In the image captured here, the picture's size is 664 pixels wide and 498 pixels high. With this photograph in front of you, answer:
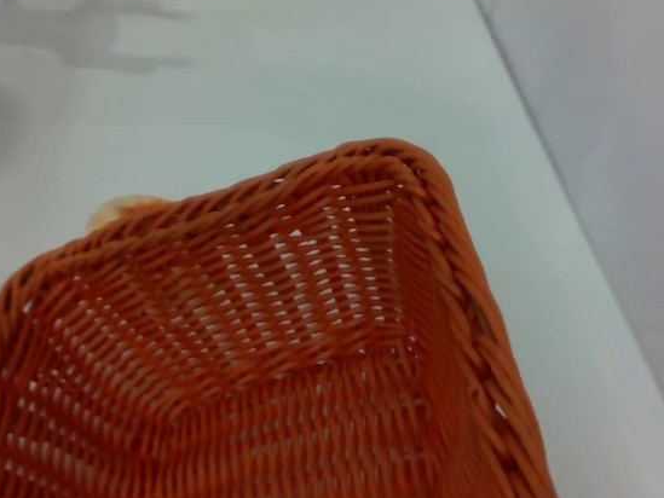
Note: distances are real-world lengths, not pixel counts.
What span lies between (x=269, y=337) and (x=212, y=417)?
0.048 metres

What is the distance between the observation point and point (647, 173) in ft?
1.318

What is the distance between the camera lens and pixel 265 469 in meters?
0.335

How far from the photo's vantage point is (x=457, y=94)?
547mm

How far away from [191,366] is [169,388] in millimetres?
15

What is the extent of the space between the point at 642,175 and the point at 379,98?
19.8 centimetres

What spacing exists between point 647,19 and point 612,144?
0.072m

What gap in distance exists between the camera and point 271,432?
0.349 m

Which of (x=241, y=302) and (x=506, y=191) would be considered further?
(x=506, y=191)

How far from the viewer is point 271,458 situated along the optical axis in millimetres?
338

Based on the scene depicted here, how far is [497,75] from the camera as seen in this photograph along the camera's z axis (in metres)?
0.571

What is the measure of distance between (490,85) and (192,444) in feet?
1.174

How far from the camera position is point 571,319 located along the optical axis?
41.5 centimetres

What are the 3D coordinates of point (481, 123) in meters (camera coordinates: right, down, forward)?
(0.108, -0.090, 0.528)

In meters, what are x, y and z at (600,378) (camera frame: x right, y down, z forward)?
(0.143, 0.069, 0.390)

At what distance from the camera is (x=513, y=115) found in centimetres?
54.1

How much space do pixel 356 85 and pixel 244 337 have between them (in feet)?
0.829

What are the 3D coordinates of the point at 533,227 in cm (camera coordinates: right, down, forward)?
(12.8, -1.3, 46.2)

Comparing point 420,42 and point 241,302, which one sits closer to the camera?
point 241,302

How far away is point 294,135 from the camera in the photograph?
491mm

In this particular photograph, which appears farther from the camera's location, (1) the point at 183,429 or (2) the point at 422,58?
(2) the point at 422,58
